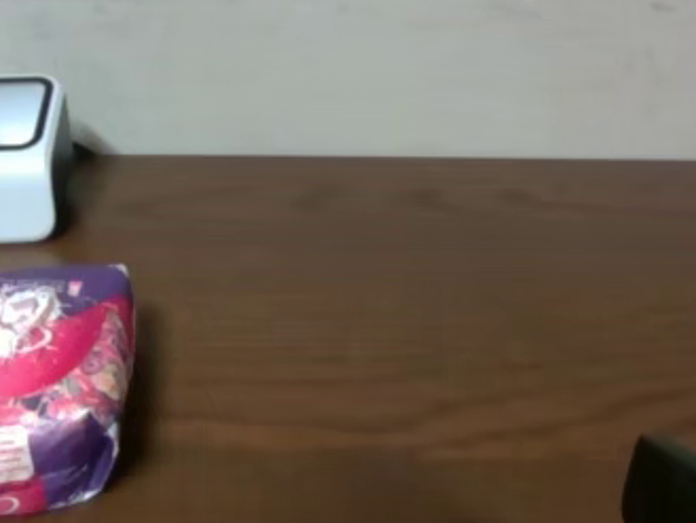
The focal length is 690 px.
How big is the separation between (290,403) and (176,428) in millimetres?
58

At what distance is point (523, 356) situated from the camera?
0.39 meters

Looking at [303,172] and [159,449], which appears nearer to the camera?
[159,449]

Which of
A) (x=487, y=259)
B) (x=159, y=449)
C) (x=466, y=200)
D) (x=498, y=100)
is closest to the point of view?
(x=159, y=449)

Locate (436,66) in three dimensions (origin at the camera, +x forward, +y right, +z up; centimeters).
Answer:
(58.0, 7.1, 16.1)

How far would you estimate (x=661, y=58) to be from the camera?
0.59 meters

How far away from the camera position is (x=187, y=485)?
0.30 m

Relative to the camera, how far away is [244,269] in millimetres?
448

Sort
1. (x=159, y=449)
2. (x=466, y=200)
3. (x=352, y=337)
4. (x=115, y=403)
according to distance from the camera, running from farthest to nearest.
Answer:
(x=466, y=200) → (x=352, y=337) → (x=159, y=449) → (x=115, y=403)

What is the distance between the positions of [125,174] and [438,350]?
0.32 meters

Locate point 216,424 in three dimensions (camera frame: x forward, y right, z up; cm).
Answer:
(32.9, -6.4, -7.9)

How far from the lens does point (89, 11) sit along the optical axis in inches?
21.02

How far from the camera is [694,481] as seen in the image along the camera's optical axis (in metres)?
0.09

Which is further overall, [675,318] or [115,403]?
[675,318]

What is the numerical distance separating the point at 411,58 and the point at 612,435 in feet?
1.15

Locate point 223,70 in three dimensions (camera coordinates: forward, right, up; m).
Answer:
(0.567, -0.105, 0.160)

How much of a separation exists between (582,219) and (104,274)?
35.8 cm

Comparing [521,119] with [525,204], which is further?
[521,119]

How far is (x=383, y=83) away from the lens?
1.915 ft

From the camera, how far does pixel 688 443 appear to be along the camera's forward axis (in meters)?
0.34

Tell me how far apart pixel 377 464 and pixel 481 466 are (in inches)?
1.84

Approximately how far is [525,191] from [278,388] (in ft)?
0.99

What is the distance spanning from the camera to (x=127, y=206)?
1.695 ft
